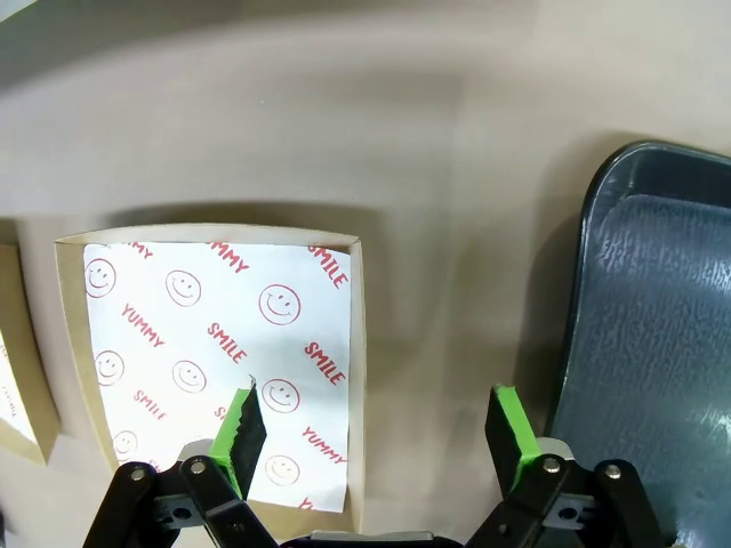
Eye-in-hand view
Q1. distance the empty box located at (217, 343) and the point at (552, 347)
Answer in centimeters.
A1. 14.7 centimetres

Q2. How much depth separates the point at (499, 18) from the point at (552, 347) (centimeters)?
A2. 3.2 centimetres

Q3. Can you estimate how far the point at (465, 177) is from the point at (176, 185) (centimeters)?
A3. 11.8 centimetres

